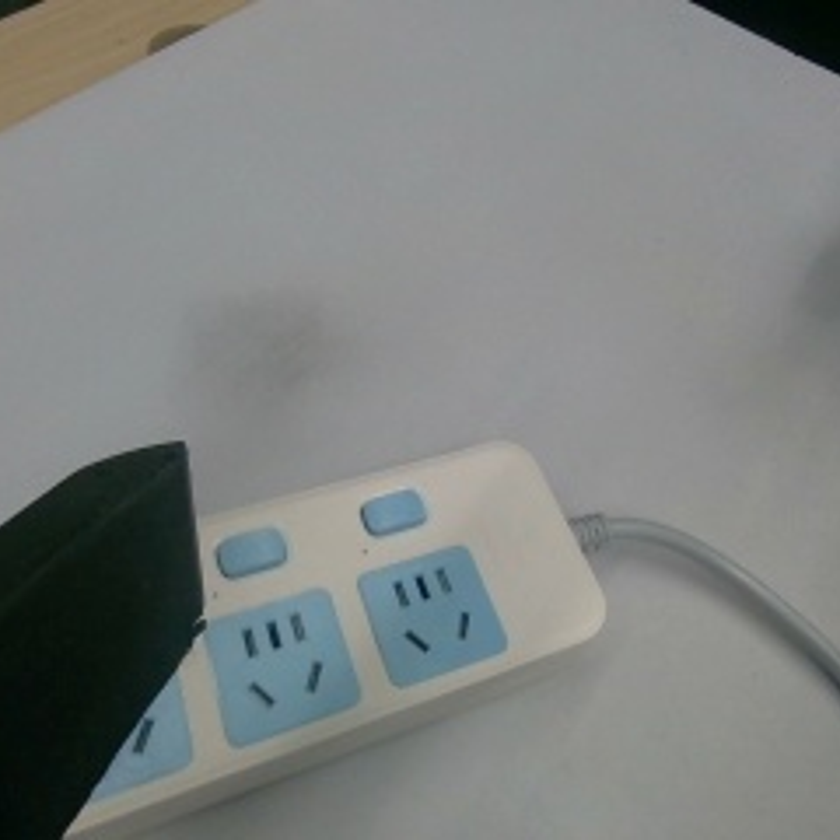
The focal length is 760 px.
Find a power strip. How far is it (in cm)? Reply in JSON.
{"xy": [404, 589], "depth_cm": 21.6}
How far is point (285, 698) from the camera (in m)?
0.195
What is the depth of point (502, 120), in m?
0.386
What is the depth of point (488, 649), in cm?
21.1
